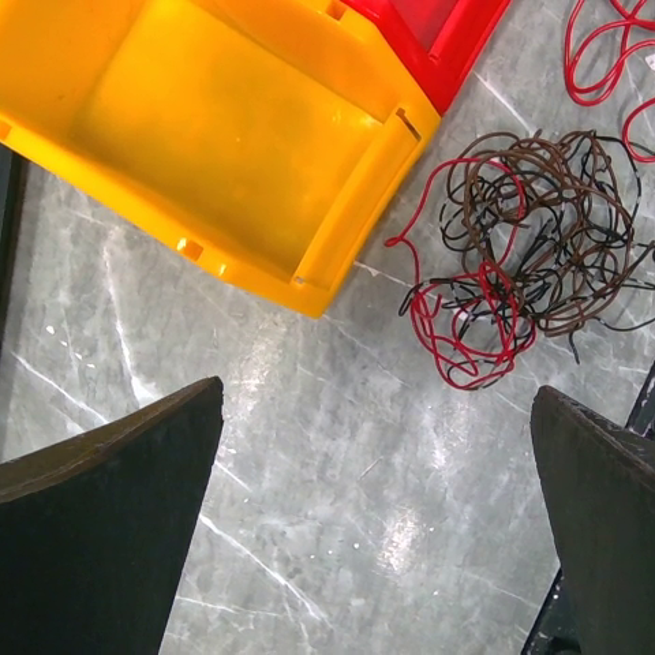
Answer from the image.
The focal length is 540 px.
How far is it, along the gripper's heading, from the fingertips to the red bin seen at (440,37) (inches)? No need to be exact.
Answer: 7 in
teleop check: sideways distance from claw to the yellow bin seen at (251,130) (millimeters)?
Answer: Left 75 mm
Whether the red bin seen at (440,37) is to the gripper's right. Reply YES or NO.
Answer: YES
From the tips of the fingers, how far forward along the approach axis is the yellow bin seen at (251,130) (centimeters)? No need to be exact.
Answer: 19 cm
